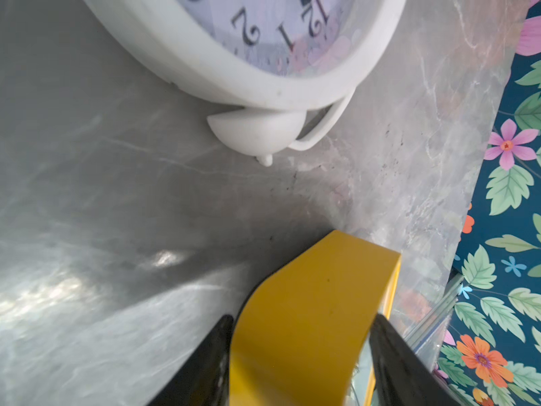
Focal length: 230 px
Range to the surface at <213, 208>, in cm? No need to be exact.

10 centimetres

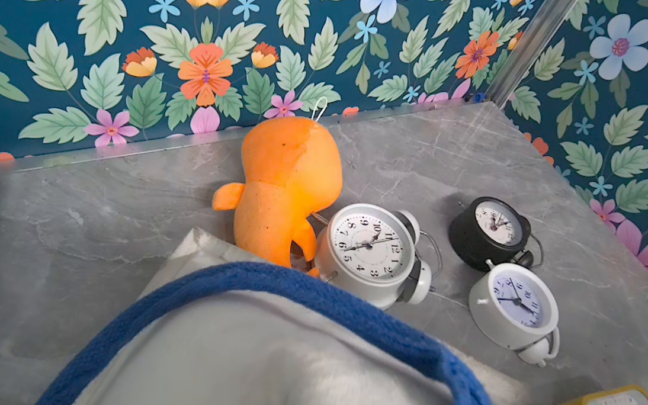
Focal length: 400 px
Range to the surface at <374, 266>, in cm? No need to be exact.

42 centimetres

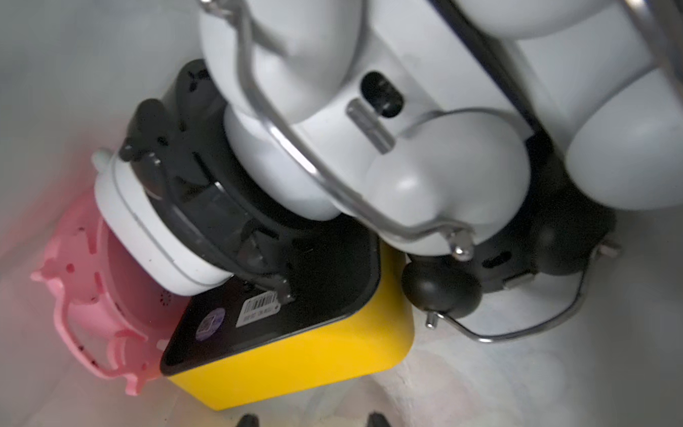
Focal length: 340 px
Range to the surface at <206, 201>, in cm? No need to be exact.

13 centimetres

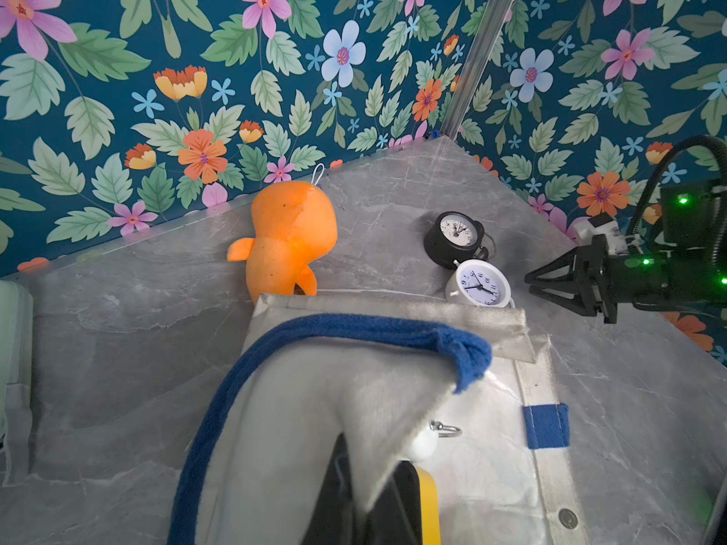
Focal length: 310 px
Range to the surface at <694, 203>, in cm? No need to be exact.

30 centimetres

